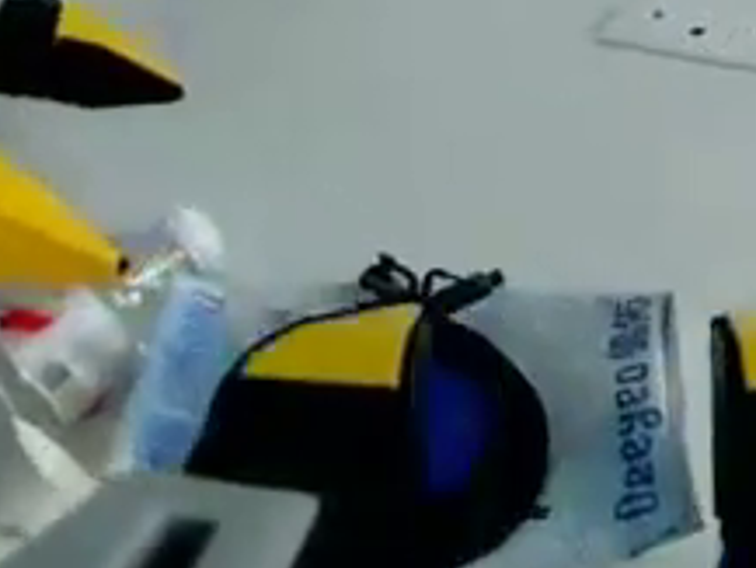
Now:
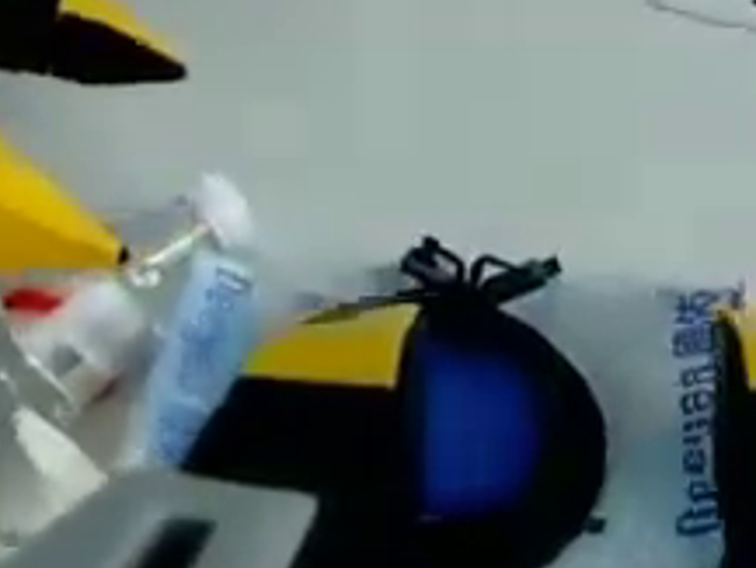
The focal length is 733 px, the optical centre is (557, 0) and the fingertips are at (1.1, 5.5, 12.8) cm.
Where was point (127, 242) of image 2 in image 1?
[126, 252]
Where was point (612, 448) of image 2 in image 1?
[554, 441]
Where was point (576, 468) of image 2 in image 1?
[520, 460]
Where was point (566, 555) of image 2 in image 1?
[513, 540]
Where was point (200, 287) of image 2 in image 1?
[179, 307]
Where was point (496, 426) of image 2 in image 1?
[449, 424]
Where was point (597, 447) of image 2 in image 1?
[541, 441]
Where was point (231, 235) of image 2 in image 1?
[206, 259]
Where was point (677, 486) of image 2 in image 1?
[615, 474]
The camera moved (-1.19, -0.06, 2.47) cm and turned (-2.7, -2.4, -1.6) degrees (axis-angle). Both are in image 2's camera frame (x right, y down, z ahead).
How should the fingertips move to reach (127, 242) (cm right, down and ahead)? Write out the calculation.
Match in image 1: (126, 252)
Lens distortion: too large to triangulate
Depth ≈ 24.1 cm
Right of the camera ≈ -16.9 cm
Down from the camera ≈ 9.5 cm
From the fingertips = (right, down, depth) - fingertips = (-16.9, 9.5, 24.1) - (1.1, 5.5, 12.8) = (-18.0, 4.0, 11.3) cm
Would closing now pinch that exact spot? no
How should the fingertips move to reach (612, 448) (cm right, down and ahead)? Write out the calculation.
Match in image 1: (554, 441)
Lens distortion: significant, but it mostly cancels in the depth
Corrected for the turn = (554, 441) rotated by (2.7, 2.4, 1.6) degrees = (573, 396)
Disparity in y = 396 - 448 = -52 px
Pixels from centre = 396 - 0 = 396 px
Depth = (focal length · move down - pixels from centre · move ahead) / disparity = (733 · (-0.06) - 396 · 2.47) / (-52) = (-43.98 - 978.12) / (-52) = -1022.1 / (-52) = 19.7 cm
Right of the camera ≈ 1.7 cm
Down from the camera ≈ 14.0 cm
From the fingertips = (right, down, depth) - fingertips = (1.7, 14.0, 19.7) - (1.1, 5.5, 12.8) = (0.6, 8.5, 6.9) cm
Would closing now pinch that exact spot? no
